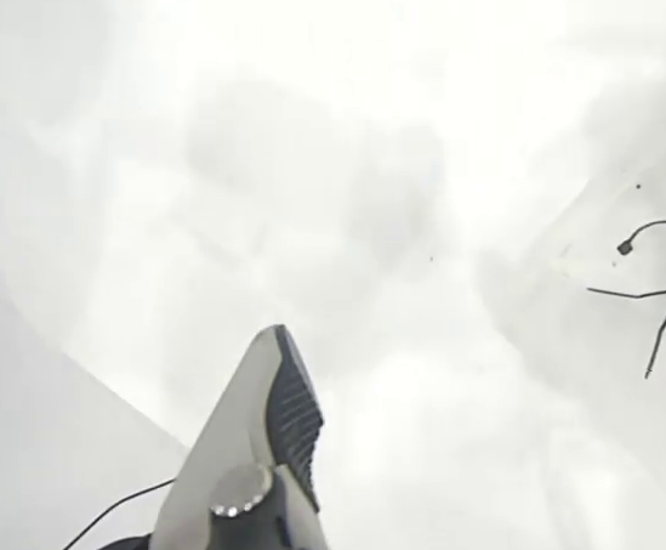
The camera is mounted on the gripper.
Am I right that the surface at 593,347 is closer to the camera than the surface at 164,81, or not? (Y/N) Y
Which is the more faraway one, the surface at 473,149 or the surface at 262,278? surface at 262,278
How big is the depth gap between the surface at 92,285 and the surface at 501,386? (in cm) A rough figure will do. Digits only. 17
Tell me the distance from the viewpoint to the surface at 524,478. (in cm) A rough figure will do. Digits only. 21
